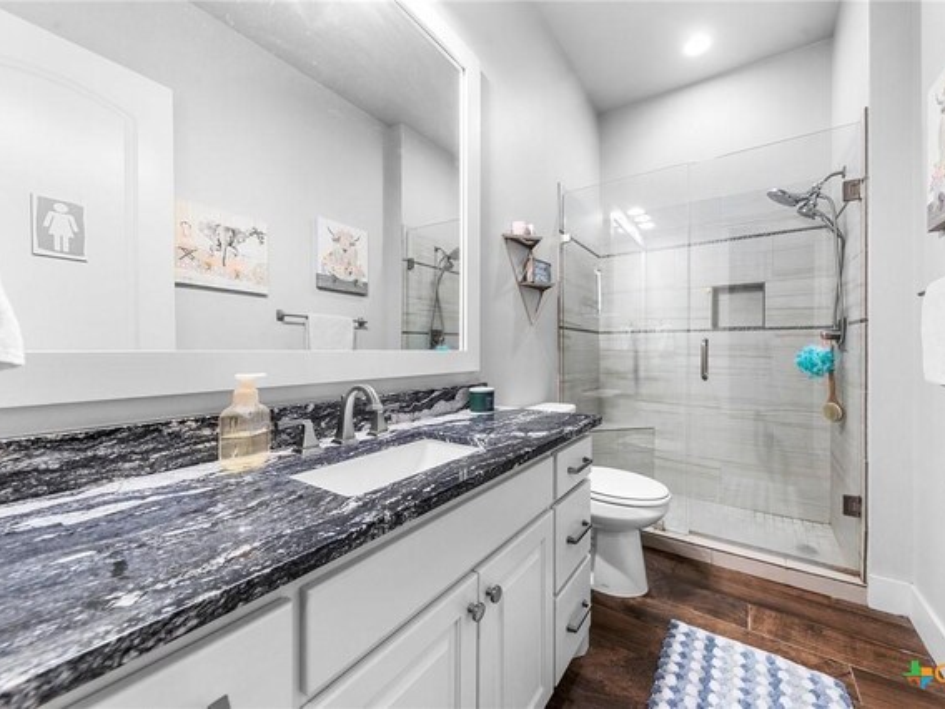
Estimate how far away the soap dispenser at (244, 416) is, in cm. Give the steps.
Opposite edges: (243, 373), (243, 470)
Physical size ≈ 20.5 cm
Size in pixels = 470 - 373 = 97 px
Focal length ≈ 420 px
Depth = focal length * physical size / size in pixels = 420 * 20.5 / 97 = 88.8 cm
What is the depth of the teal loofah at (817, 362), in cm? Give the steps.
Opposite edges: (794, 360), (835, 360)
Physical size ≈ 20.8 cm
Size in pixels = 835 - 794 = 41 px
Depth = focal length * physical size / size in pixels = 420 * 20.8 / 41 = 213.1 cm
